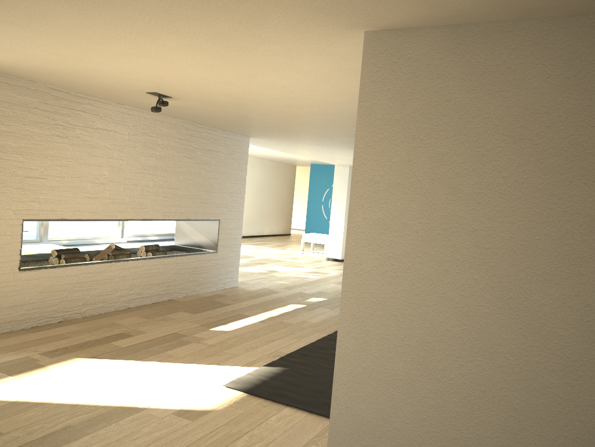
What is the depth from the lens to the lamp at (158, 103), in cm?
413.6
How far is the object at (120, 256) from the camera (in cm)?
532.0
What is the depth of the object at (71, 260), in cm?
481.6
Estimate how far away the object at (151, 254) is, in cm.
582.3
